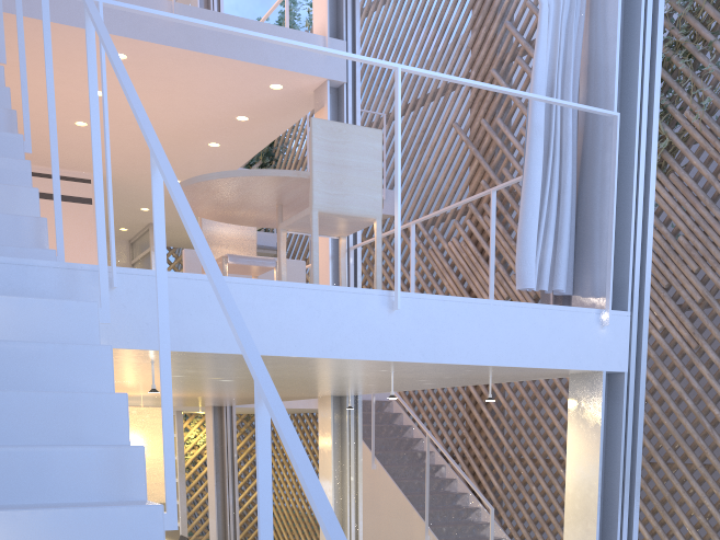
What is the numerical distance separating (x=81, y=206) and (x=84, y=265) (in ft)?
13.2

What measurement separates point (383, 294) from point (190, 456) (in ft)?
19.6

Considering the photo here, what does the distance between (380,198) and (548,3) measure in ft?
2.40

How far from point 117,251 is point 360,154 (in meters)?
5.57

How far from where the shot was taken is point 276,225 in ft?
10.3

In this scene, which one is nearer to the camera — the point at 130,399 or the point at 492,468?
the point at 130,399

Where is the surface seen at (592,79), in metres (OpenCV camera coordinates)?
(0.64, -0.49, 2.77)

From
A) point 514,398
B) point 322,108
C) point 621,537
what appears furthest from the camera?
point 514,398

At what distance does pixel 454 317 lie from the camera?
236 cm

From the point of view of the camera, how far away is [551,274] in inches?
106

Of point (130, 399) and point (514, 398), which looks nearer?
point (130, 399)

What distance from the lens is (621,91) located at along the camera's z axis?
2769 millimetres

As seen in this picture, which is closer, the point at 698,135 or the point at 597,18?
the point at 597,18

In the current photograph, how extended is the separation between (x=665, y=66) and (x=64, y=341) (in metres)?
3.90

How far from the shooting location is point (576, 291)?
2702 mm

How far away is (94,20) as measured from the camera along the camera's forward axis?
1.91m

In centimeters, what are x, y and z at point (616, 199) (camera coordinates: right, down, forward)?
(72, -18, 272)

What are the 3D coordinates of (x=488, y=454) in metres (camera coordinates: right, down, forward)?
(0.80, 1.10, 5.61)

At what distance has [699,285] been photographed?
14.7 feet

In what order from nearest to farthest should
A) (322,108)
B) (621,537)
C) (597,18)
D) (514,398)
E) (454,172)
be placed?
(621,537)
(597,18)
(322,108)
(514,398)
(454,172)

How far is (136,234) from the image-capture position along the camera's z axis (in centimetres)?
753

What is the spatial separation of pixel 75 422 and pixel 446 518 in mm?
4128

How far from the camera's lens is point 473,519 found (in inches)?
218
